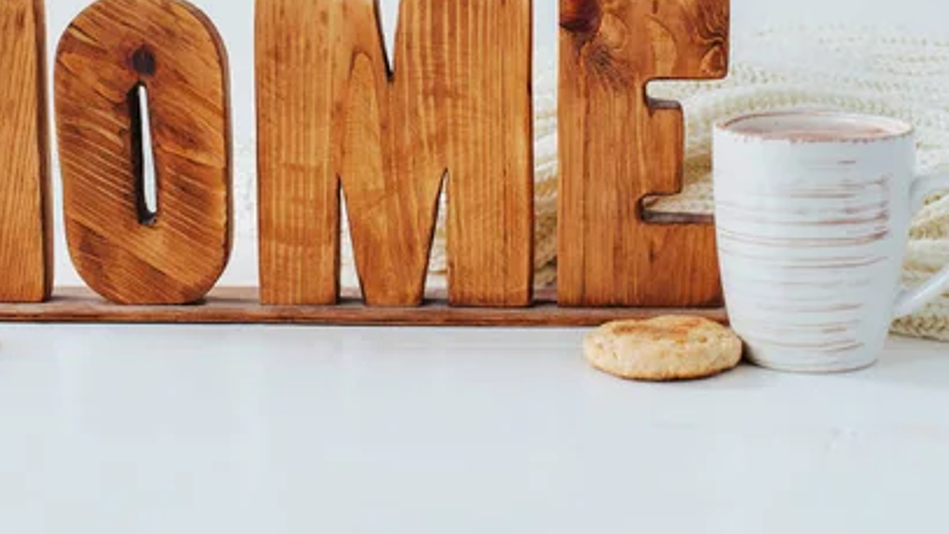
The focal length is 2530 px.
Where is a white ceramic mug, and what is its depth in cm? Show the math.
Location: (824, 234)
Endpoints: (819, 369), (828, 113)
Size in pixels = √((828 - 819)² + (369 - 113)²) = 256 px
Actual size ≈ 10.4 cm
Distance = focal length · actual size / size in pixels = 2530 · 10.4 / 256 = 102.8 cm
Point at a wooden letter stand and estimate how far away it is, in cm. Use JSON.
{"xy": [301, 157], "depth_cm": 111.8}
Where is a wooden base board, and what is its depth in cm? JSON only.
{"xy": [320, 315], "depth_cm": 111.6}
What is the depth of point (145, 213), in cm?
113.3
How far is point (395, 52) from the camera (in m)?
1.110
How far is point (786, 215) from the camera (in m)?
1.016
